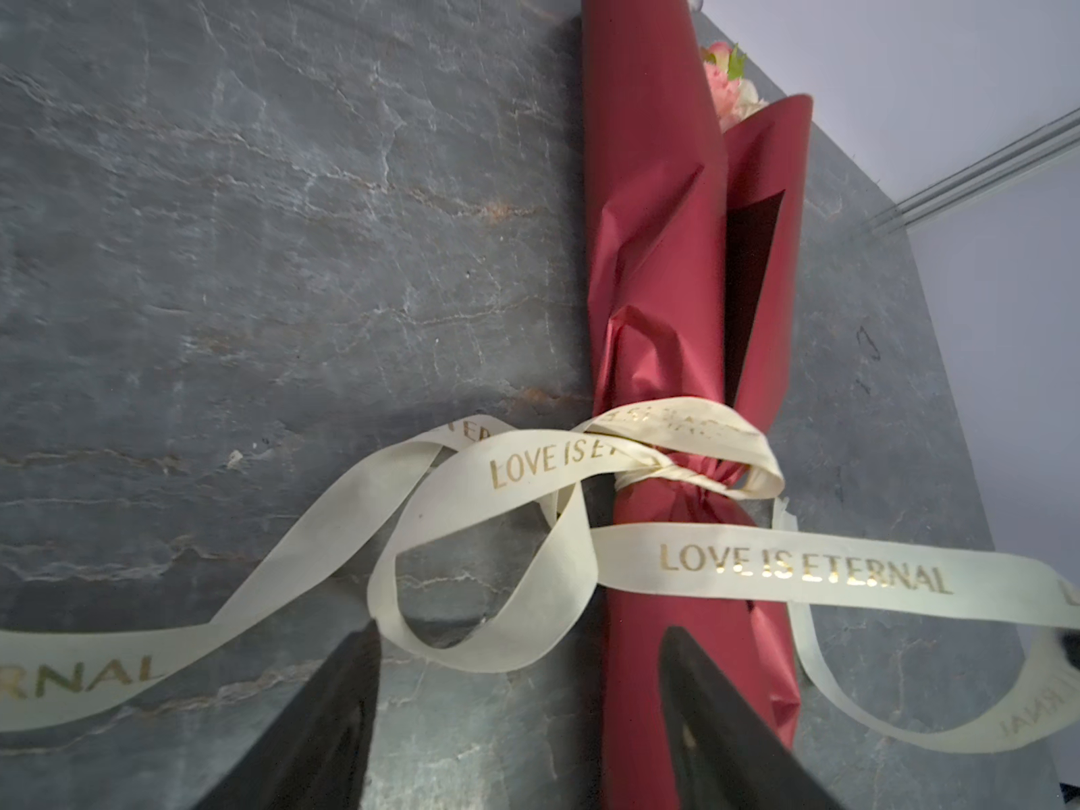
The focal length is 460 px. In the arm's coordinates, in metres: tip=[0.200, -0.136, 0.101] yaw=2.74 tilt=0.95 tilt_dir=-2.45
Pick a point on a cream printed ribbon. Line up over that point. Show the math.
Cream printed ribbon: at (69, 679)
Going straight down, the gripper lands at: (369, 624)
Gap right in the image ≈ -0.081 m
Gap up in the image ≈ -0.008 m
Image right, in the arm's axes = (cos(yaw), sin(yaw)) = (cos(2.74), sin(2.74)) = (-0.920, 0.391)
Image up, in the arm's axes = (-sin(yaw), cos(yaw)) = (-0.391, -0.920)
Move = gap right × image right + gap up × image up = -0.081 × (-0.920, 0.391) + (-0.008) × (-0.391, -0.920) = (0.078, -0.024) m
New position = tip + move = (0.200, -0.136) + (0.078, -0.024) = (0.278, -0.160) m
Length of the move = √(0.078² + (-0.024)²) = 0.082 m
Lined up to begin with (within 0.02 m)? 0.082 ≥ 0.02, so no
